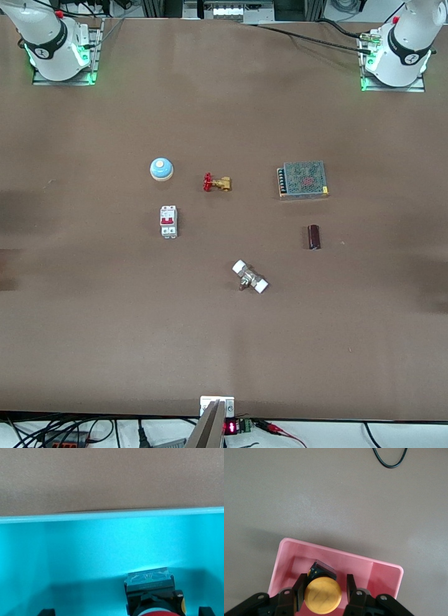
closer to camera (the spot at column 170, row 448 vs the cyan bin at column 116, row 515)	cyan bin at column 116, row 515
the spot at column 42, row 526 depth estimate (centimetres)	19.6
the spot at column 60, row 534 z-depth (centimetres)	19.8
the spot at column 214, row 572 depth (centimetres)	17.5
range to the spot at column 188, row 474 (centimetres)	18.2
the spot at column 163, row 541 depth estimate (centimetres)	19.3
the spot at column 163, row 541 → the spot at column 170, row 448 length (centimetres)	7.2
